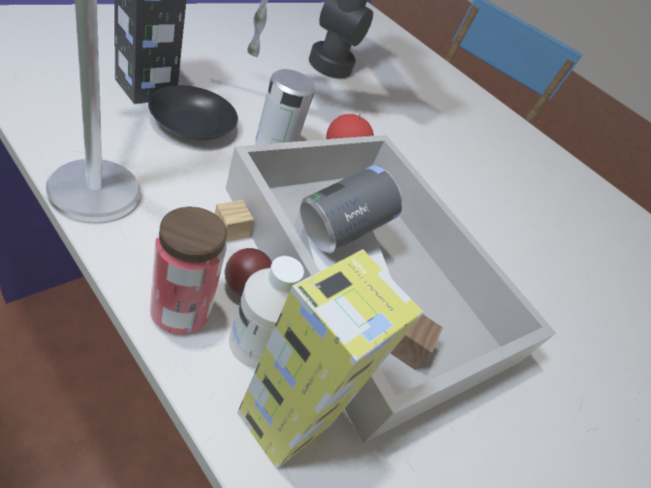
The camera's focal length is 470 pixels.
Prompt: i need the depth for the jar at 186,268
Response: Roughly 0.408 metres.

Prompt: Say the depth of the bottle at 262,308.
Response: Roughly 0.428 metres.

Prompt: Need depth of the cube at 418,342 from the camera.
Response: Roughly 0.525 metres.

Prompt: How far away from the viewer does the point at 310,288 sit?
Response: Roughly 0.312 metres.

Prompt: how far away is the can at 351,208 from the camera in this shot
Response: Roughly 0.544 metres.

